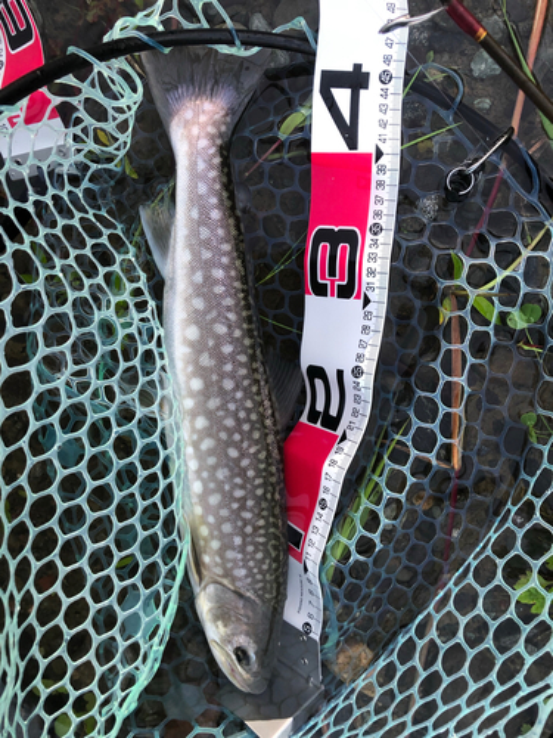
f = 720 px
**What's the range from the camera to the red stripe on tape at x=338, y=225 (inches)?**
19.2 inches

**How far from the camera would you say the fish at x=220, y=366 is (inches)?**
19.6 inches

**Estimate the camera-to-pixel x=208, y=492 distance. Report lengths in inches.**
19.9 inches

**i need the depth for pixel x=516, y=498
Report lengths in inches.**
21.7 inches

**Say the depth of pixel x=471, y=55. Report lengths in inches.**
22.1 inches

